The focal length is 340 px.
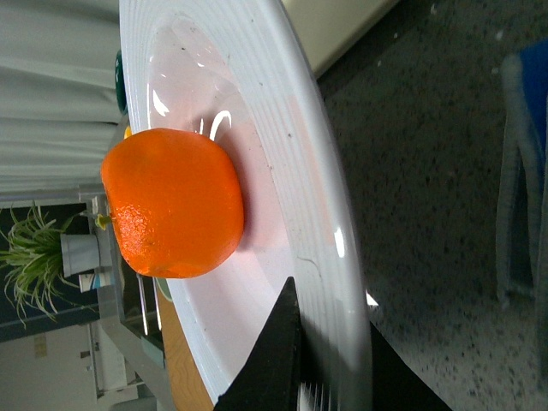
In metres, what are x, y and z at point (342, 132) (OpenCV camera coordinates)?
(0.042, -0.048, 0.211)

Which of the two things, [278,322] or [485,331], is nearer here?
[278,322]

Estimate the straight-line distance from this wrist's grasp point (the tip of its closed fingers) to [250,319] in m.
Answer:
0.08

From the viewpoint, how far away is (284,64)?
6.0cm

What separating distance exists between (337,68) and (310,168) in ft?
0.56

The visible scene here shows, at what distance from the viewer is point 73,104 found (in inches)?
28.66

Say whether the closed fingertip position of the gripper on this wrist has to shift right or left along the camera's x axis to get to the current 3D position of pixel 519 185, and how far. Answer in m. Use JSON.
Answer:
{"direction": "right", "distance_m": 0.086}

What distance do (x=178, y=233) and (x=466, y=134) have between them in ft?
0.43

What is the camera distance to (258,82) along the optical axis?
6.9cm

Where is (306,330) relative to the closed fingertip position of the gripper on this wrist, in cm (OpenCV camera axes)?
(-0.1, 0.4, -2.6)

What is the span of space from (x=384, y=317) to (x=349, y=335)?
0.501ft

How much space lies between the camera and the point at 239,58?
7.3 centimetres

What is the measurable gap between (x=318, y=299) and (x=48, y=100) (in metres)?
0.82

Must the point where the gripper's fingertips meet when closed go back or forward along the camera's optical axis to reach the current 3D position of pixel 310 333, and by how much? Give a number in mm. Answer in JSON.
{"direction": "back", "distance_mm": 27}

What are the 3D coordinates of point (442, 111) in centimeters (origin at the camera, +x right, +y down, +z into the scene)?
(7.8, -4.5, 15.7)

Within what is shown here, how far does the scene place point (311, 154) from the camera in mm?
60

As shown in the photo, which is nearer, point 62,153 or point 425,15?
point 425,15

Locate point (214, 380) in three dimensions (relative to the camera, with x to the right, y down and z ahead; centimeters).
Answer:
(-3.0, 8.7, 17.2)

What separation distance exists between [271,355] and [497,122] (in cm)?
13.2

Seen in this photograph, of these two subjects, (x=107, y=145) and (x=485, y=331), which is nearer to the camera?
(x=485, y=331)

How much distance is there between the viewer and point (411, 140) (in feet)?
0.56

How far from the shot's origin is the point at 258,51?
0.07 meters

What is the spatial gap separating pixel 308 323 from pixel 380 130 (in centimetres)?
14.2

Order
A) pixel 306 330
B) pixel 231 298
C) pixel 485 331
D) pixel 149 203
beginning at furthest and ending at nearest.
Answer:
pixel 231 298 > pixel 485 331 > pixel 149 203 > pixel 306 330

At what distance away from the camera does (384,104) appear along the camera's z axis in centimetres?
18.3

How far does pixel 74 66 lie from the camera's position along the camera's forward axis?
583 millimetres

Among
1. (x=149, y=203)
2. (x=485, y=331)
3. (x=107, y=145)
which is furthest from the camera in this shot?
(x=107, y=145)
